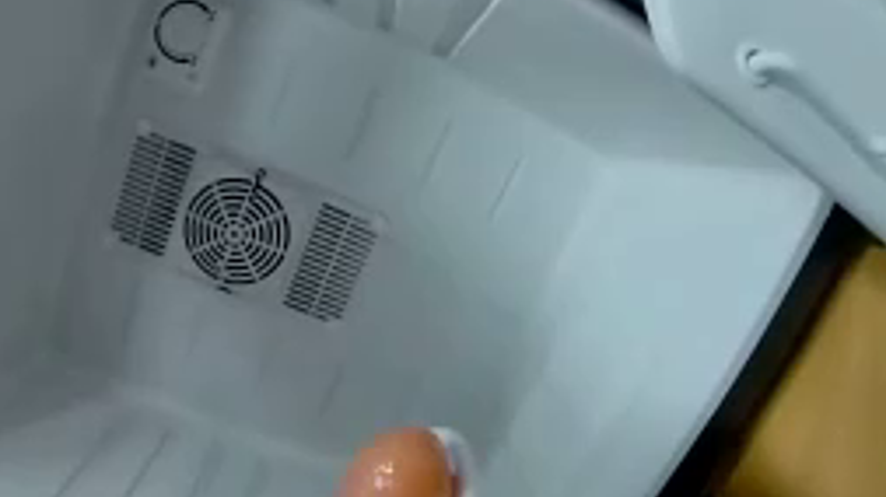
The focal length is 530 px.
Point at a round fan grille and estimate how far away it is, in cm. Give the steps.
Location: (236, 222)
Edge pixels: (236, 176), (236, 285)
Size in pixels = 285 - 176 = 109 px
True size: about 8.3 cm
Depth = focal length * true size / size in pixels = 530 * 8.3 / 109 = 40.4 cm
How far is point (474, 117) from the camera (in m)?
0.378
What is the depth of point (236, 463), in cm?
40.9
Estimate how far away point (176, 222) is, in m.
0.373
